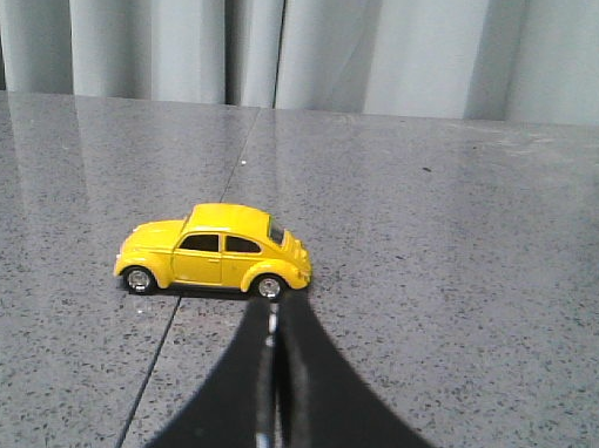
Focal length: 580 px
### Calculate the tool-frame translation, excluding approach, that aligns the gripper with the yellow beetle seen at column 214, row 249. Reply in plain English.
Aligning the claw with the yellow beetle seen at column 214, row 249 in the gripper frame takes 3 centimetres to the left and 7 centimetres down.

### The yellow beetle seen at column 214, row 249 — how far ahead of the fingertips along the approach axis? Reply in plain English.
Along the gripper's pointing direction, the yellow beetle seen at column 214, row 249 lies ahead of the fingertips by 17 centimetres.

